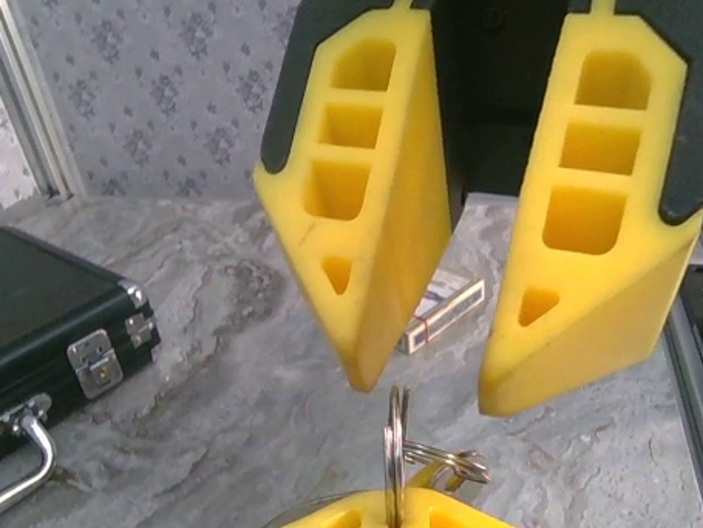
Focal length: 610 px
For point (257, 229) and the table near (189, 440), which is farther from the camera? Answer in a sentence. Depth comparison of point (257, 229) and the table near (189, 440): the farther is point (257, 229).
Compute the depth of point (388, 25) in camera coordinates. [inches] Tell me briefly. In camera coordinates, point (388, 25) has a depth of 4.3 inches.
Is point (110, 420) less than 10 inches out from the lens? no
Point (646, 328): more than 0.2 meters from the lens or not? no
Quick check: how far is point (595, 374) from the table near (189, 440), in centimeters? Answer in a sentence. In the real scene, point (595, 374) and the table near (189, 440) are separated by 31.5 centimeters, point to point.
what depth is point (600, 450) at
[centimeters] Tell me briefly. The distance between the lens and point (600, 450) is 32.0 centimeters.
